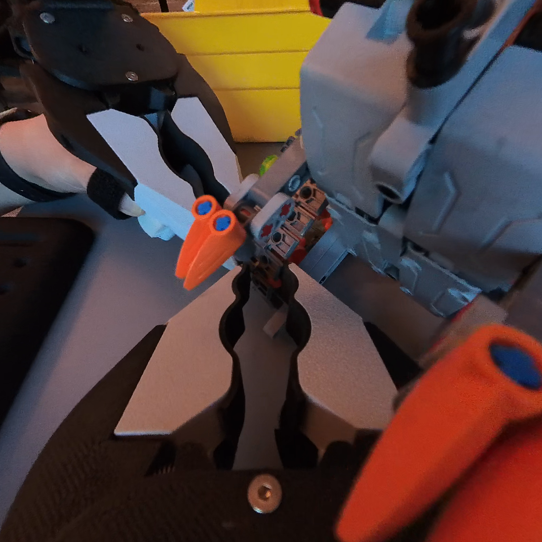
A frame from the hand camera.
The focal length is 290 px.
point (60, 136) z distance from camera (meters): 0.143
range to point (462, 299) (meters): 0.089
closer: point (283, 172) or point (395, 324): point (283, 172)
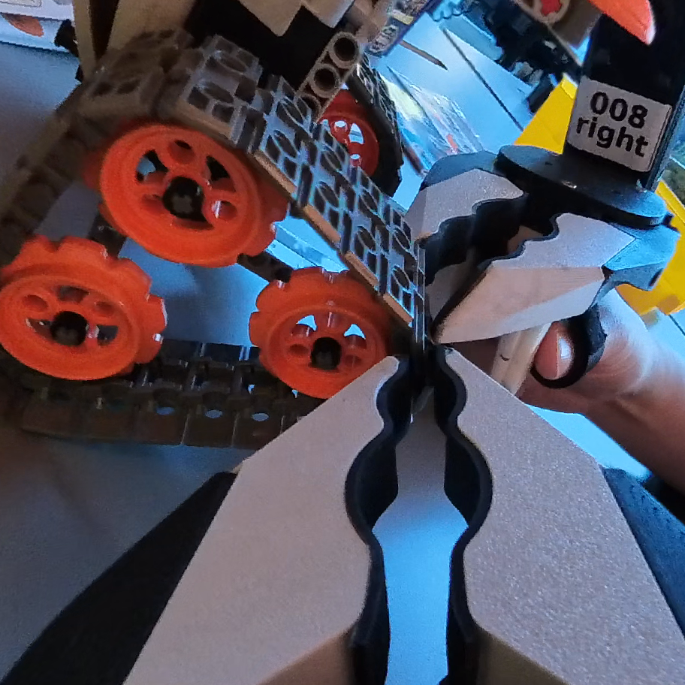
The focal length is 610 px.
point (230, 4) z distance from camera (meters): 0.132
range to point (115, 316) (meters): 0.139
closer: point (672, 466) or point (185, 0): point (185, 0)
